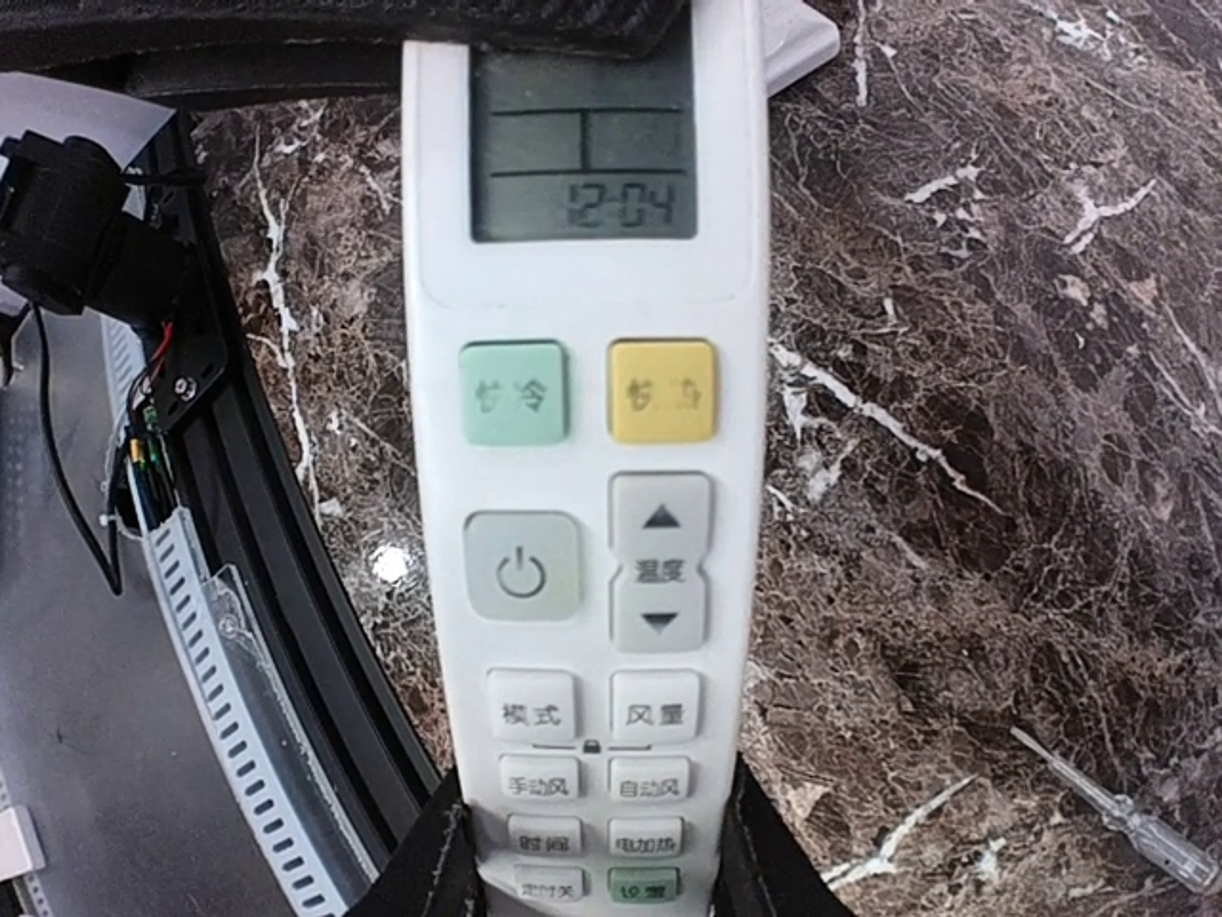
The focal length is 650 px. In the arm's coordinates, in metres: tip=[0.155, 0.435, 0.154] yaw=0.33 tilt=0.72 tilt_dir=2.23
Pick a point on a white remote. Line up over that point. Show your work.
White remote: at (587, 195)
Spot straight below the gripper: (595, 791)
Gap right in the image: about 0.014 m
Gap up in the image: about 0.066 m
Image right, in the arm's axes = (cos(yaw), sin(yaw)) = (cos(0.33), sin(0.33)) = (0.946, 0.324)
Image up, in the arm's axes = (-sin(yaw), cos(yaw)) = (-0.324, 0.946)
Move = gap right * image right + gap up * image up = 0.014 * (0.946, 0.324) + 0.066 * (-0.324, 0.946) = (-0.008, 0.067) m
New position = tip + move = (0.155, 0.435) + (-0.008, 0.067) = (0.147, 0.502) m
Length of the move = sqrt((-0.008)^2 + 0.067^2) = 0.067 m
Already lined up (within 0.02 m)? 0.067 >= 0.02, so no
